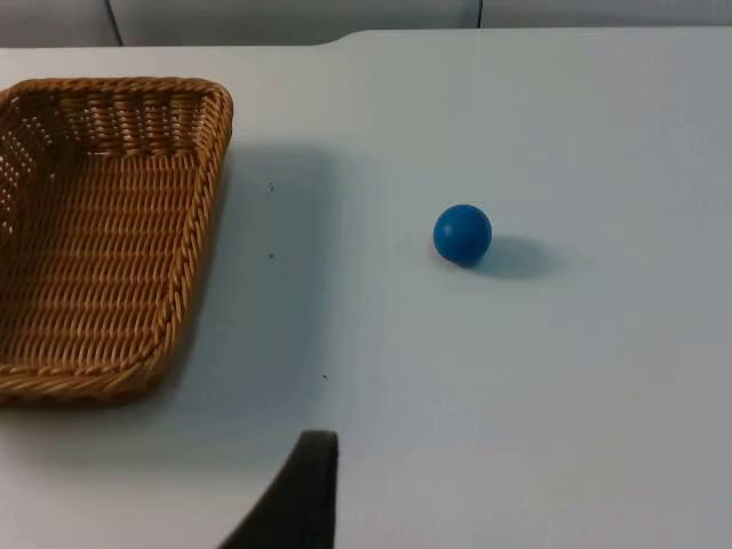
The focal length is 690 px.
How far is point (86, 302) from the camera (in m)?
0.483
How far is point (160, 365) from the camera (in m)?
0.415
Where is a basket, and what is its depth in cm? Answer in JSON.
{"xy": [104, 229], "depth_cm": 52.8}
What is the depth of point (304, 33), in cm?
78.8
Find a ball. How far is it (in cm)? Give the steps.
Pixel: (463, 235)
Edge pixels: (450, 261), (475, 206)
Apparent span = √((475 - 450)² + (261 - 206)²) = 60 px
True span ≈ 4.3 cm
Distance = focal length · true span / apparent span = 690 · 4.3 / 60 = 49.5 cm
